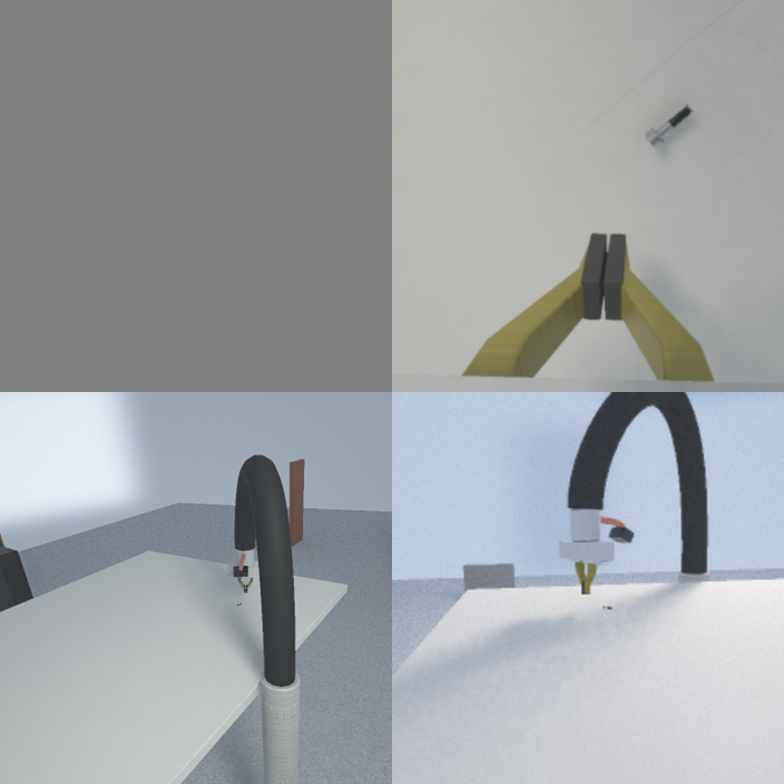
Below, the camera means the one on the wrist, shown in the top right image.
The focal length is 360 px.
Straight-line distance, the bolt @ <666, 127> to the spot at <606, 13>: 1.7 in.
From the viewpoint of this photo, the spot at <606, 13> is 4.8 in away.
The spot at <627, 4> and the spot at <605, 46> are 0.6 in apart.
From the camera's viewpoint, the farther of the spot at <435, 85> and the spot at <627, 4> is the spot at <435, 85>.
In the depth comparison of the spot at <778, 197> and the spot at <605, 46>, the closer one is the spot at <605, 46>.
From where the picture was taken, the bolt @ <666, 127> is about 5.2 in away.
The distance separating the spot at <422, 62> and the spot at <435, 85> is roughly 0.3 in.
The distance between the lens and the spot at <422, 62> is 5.4 in.
